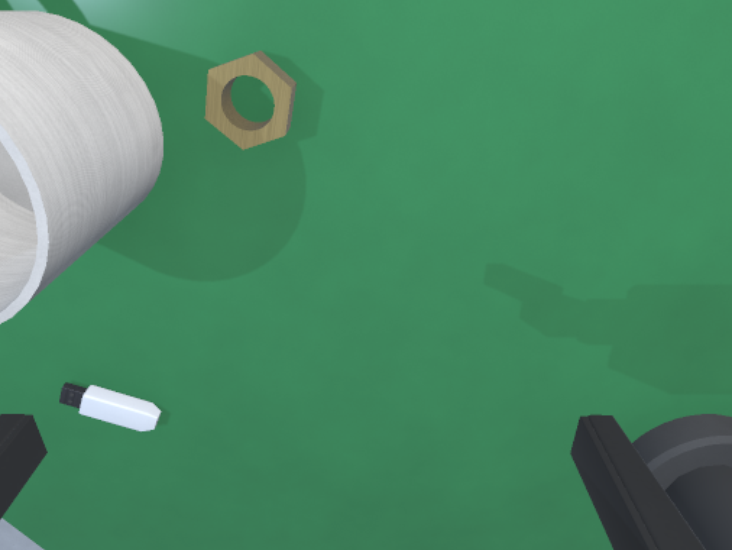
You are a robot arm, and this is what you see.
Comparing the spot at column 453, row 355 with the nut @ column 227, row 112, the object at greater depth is the spot at column 453, row 355.
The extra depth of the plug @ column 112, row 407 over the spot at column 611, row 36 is 0.074 m.
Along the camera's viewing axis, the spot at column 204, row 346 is 0.275 m out.
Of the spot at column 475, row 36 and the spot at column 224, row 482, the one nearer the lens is the spot at column 475, row 36.
